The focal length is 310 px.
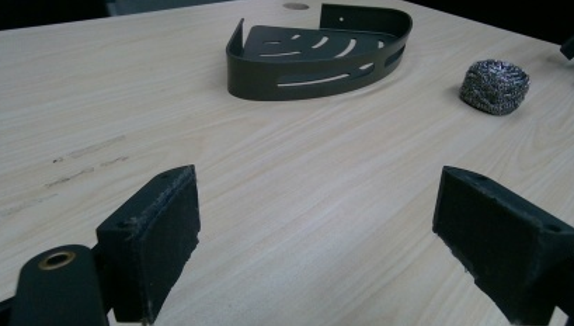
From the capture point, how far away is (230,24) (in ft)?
1.504

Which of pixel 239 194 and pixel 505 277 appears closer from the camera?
pixel 505 277

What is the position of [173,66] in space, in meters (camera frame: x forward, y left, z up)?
(0.346, 0.129, 0.109)

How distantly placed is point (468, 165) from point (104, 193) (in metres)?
0.275

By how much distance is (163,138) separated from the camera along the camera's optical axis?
251 millimetres

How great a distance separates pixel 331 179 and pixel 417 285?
9.1cm

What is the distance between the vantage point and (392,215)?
203 millimetres

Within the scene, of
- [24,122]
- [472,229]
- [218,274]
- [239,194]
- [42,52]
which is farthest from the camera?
[42,52]

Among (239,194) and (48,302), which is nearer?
(48,302)

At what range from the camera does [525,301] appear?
0.216 ft

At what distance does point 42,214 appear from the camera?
0.189 m

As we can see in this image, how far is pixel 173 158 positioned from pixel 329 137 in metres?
0.129

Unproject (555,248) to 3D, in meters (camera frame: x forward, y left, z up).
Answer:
(0.062, -0.055, -0.018)

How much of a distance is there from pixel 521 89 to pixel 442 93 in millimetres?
71

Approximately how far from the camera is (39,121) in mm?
259

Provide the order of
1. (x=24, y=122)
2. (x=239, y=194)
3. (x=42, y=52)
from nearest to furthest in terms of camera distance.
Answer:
1. (x=239, y=194)
2. (x=24, y=122)
3. (x=42, y=52)

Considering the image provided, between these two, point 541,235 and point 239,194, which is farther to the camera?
point 239,194

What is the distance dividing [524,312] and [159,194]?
0.296ft

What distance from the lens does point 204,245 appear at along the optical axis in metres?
0.180

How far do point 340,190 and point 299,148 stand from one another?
5.4cm

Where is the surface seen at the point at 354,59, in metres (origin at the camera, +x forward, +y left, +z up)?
(0.309, -0.069, 0.105)

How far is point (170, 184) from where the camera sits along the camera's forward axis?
84mm

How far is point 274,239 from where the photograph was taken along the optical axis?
0.185 m
